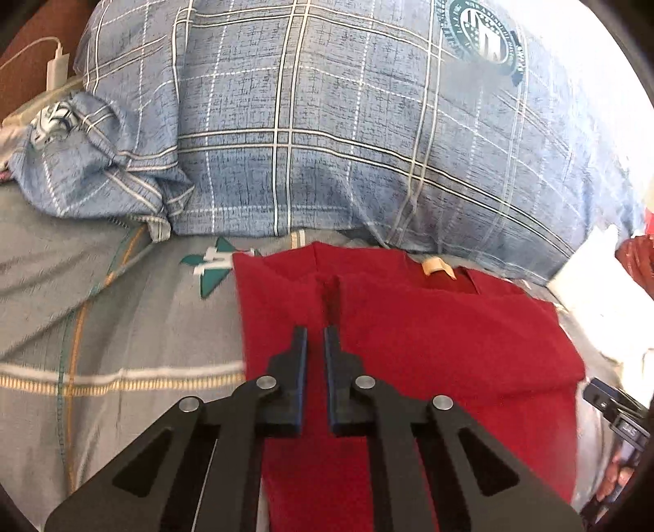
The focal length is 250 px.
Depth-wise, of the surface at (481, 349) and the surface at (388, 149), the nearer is the surface at (481, 349).
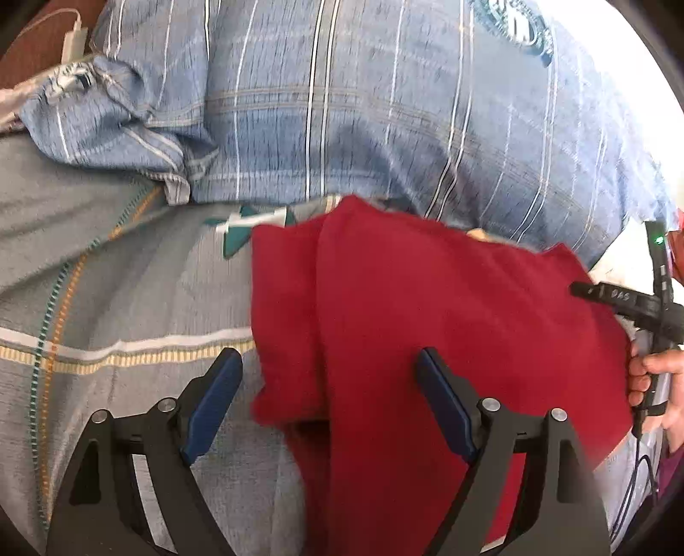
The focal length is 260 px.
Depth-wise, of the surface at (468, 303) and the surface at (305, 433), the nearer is the surface at (305, 433).
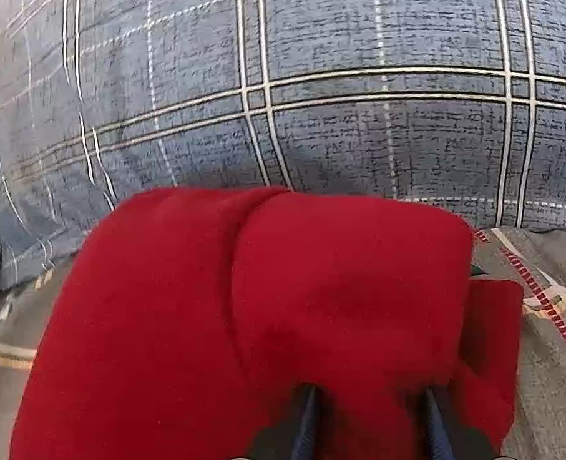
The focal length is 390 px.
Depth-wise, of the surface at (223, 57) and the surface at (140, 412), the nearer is the surface at (140, 412).
